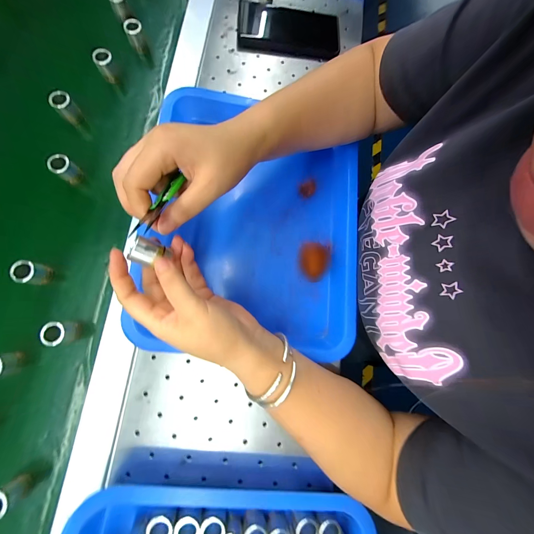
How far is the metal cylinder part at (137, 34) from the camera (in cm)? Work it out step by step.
Edge pixels: (129, 18), (143, 54)
Actual size ≈ 5.6 cm
Size in the image = sqrt((143 - 129)^2 + (54 - 18)^2) = 39 px
Focal length ≈ 240 px
Distance from the camera = focal length * actual size / size in the image = 240 * 5.6 / 39 = 34.5 cm
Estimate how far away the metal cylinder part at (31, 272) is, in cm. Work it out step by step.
Edge pixels: (8, 270), (53, 275)
Actual size ≈ 5.1 cm
Size in the image = sqrt((53 - 8)^2 + (275 - 270)^2) = 45 px
Distance from the camera = focal length * actual size / size in the image = 240 * 5.1 / 45 = 27.2 cm
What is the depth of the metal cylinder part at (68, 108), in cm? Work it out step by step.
Edge pixels: (51, 92), (82, 121)
Actual size ≈ 5.7 cm
Size in the image = sqrt((82 - 51)^2 + (121 - 92)^2) = 42 px
Distance from the camera = focal length * actual size / size in the image = 240 * 5.7 / 42 = 32.6 cm
